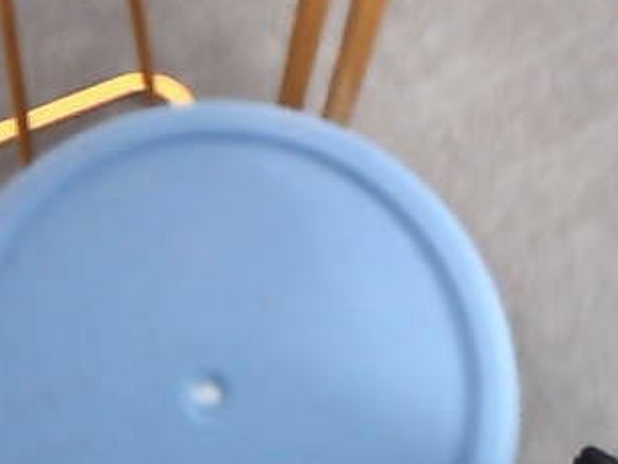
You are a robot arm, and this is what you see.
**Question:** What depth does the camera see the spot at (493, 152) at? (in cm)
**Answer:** around 27.5 cm

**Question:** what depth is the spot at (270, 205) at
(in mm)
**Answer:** around 88 mm

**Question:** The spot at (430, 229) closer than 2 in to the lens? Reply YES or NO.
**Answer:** NO

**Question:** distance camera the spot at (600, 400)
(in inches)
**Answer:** around 9.5 in

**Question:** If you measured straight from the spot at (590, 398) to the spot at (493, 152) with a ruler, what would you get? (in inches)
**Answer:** around 3.1 in

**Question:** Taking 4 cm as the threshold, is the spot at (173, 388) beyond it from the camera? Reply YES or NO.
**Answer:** YES

